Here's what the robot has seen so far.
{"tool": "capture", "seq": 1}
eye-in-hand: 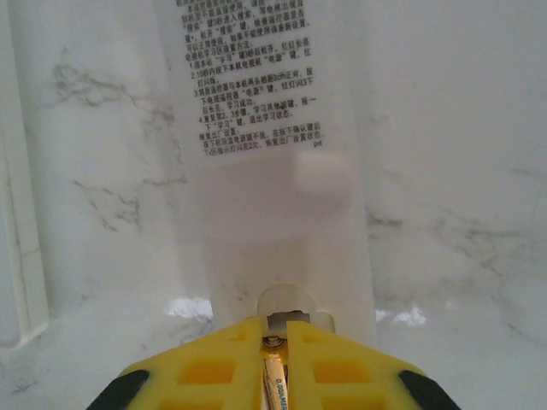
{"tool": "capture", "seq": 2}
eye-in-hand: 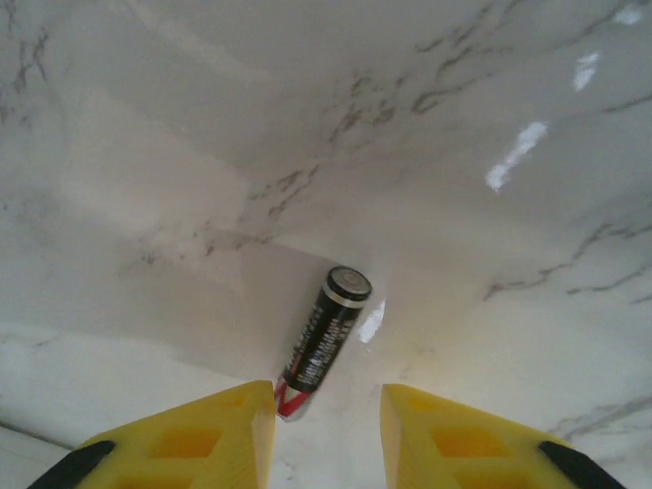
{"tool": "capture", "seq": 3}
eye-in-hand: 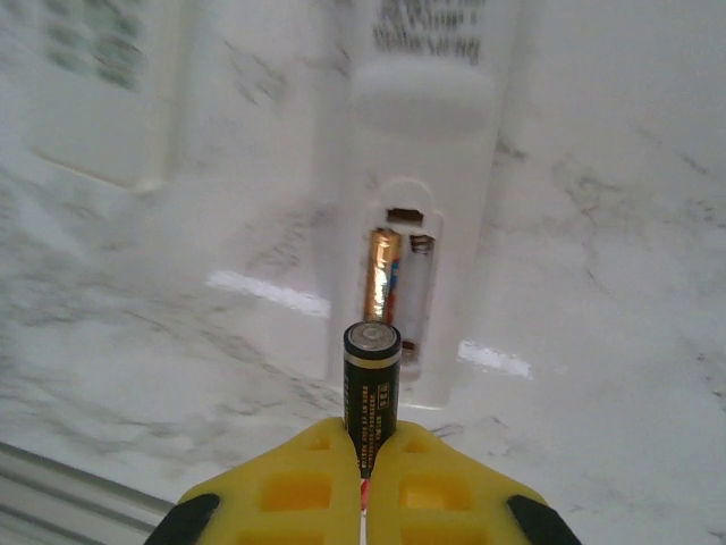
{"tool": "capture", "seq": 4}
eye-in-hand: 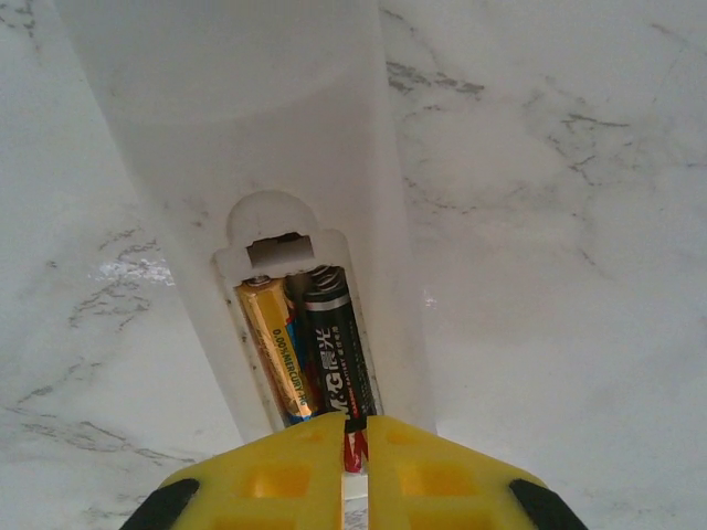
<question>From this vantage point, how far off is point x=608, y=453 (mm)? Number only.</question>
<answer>131</answer>
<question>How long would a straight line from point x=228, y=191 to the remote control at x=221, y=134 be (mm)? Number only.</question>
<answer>10</answer>
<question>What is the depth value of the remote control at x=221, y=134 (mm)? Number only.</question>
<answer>76</answer>
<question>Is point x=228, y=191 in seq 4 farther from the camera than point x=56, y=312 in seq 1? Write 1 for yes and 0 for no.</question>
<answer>0</answer>
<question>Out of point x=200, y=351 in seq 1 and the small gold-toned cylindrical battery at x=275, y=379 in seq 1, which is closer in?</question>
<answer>point x=200, y=351 in seq 1</answer>
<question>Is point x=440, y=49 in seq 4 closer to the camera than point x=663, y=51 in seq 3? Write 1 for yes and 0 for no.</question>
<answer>1</answer>
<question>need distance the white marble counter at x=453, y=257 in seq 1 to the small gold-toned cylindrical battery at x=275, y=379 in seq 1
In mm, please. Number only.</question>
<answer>65</answer>
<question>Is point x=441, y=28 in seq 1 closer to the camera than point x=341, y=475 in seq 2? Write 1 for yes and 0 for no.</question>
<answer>1</answer>
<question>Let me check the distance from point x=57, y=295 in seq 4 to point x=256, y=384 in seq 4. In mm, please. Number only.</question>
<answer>55</answer>
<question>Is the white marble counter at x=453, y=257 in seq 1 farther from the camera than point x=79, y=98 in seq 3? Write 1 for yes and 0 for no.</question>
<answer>0</answer>
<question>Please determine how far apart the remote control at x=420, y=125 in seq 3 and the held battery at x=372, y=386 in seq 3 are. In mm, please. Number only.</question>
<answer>87</answer>
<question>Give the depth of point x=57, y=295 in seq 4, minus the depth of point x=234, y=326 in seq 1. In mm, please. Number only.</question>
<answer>23</answer>
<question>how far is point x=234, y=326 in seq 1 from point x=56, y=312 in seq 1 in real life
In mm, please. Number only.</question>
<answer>93</answer>
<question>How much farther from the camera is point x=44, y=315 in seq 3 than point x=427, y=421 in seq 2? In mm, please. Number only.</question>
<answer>147</answer>
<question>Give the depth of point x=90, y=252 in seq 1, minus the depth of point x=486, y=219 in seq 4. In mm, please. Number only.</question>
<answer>26</answer>
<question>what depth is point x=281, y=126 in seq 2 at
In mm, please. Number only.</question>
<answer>74</answer>
